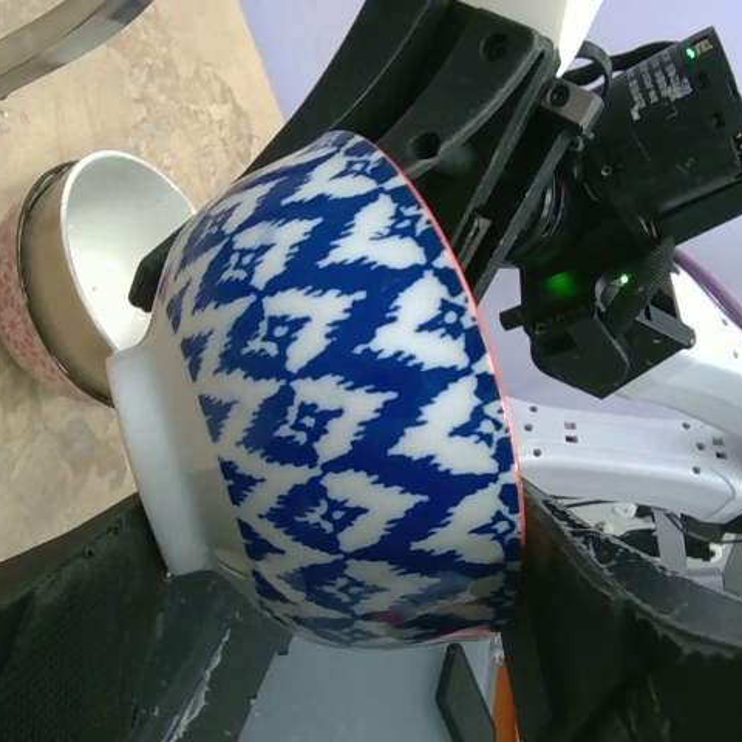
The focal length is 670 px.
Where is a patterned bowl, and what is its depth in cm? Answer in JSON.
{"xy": [309, 398], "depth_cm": 10.0}
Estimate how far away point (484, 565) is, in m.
0.109
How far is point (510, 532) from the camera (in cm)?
10.7
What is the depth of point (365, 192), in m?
0.109
